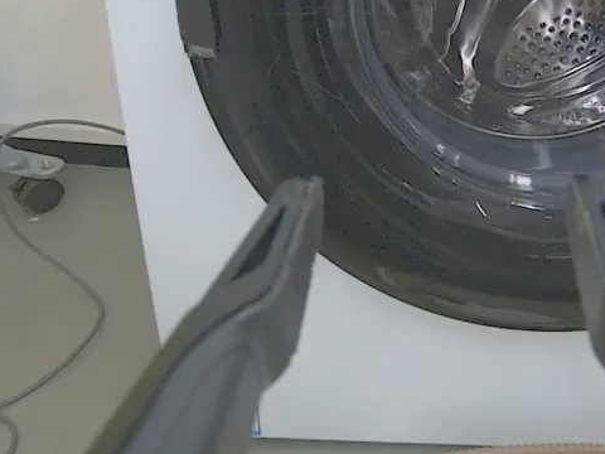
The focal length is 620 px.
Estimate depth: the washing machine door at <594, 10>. 16.0 inches
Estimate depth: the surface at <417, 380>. 22.7 inches
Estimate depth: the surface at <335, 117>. 16.7 inches
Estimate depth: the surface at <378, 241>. 17.8 inches
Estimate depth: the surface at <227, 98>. 16.0 inches
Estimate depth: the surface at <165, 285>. 21.8 inches
